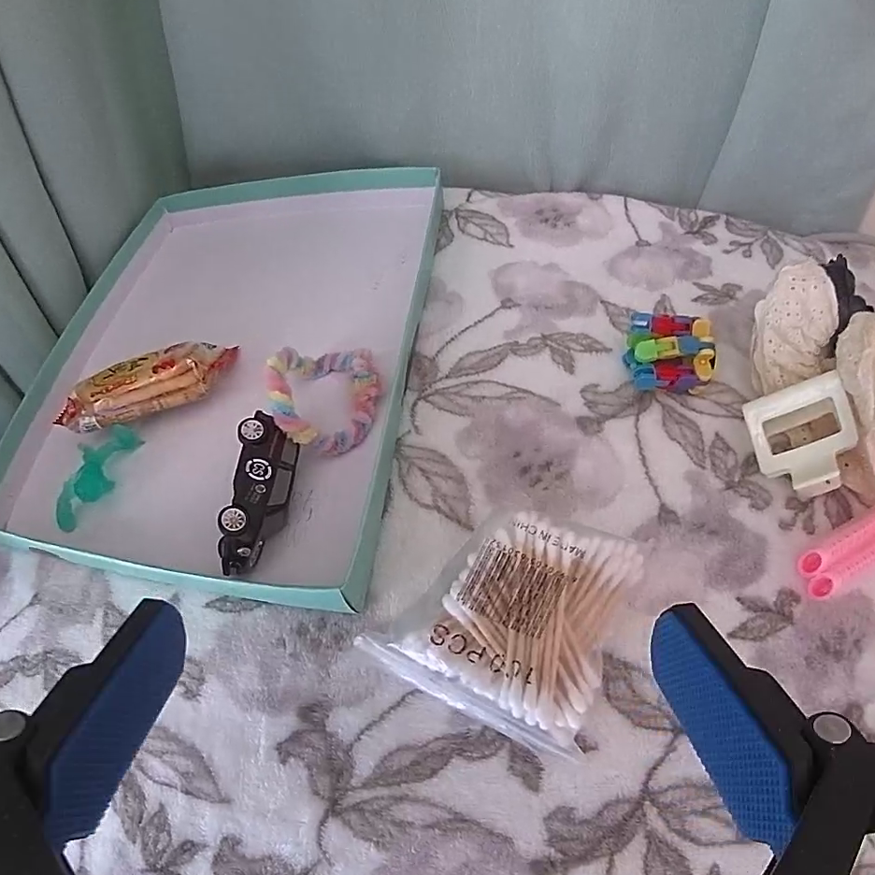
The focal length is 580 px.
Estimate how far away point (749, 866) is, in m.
0.14
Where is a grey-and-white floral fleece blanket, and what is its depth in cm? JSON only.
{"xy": [311, 826], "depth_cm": 18.1}
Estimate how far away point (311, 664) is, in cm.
22.1
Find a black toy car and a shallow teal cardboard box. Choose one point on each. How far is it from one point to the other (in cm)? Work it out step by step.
Black toy car: at (254, 514), depth ≈ 23.0 cm
Shallow teal cardboard box: at (333, 198), depth ≈ 39.6 cm
Offset in the image plane ≈ 20.8 cm
Depth offset = 39.6 - 23.0 = 16.6 cm
Straight-line distance = √(offset in the image plane² + depth offset²) = √(20.8² + 16.6²) = 26.6 cm
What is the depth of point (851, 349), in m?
0.19
